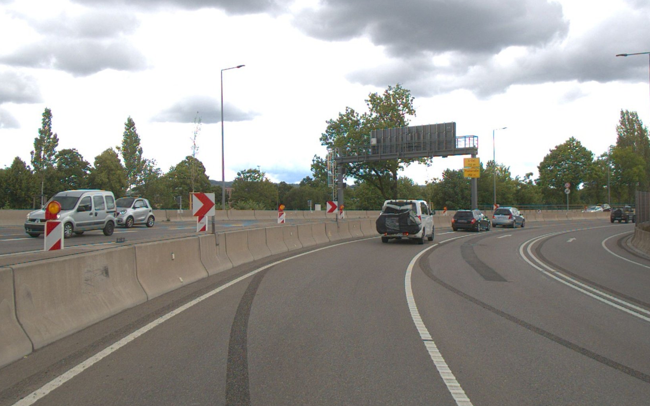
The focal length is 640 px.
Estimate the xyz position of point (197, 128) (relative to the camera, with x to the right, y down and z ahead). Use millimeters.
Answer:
(-9590, -5351, 48106)

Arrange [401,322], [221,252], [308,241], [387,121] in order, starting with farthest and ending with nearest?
[387,121] → [308,241] → [221,252] → [401,322]

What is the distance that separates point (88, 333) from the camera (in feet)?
24.3

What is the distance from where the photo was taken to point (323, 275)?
14386 mm

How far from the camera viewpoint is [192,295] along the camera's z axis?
1074 cm

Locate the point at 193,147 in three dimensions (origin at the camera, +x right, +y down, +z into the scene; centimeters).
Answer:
(-984, -400, 4793)

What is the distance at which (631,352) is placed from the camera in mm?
7429

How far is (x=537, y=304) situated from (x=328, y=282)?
422cm

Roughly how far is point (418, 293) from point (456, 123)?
47980 mm

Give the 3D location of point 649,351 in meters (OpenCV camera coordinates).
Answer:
(3.86, 1.68, 7.60)

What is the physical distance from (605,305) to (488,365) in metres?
5.76

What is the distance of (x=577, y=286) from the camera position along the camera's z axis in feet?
46.9

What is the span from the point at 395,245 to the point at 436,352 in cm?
1968

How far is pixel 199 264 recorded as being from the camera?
13089mm

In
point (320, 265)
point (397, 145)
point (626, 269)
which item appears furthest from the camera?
point (397, 145)

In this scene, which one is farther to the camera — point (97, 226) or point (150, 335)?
point (97, 226)

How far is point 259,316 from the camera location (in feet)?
29.3

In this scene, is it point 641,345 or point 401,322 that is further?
point 401,322

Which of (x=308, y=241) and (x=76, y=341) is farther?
(x=308, y=241)

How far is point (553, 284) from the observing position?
14272 mm

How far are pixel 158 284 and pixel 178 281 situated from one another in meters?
0.92

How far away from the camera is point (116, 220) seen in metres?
26.5

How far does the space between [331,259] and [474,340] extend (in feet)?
36.6
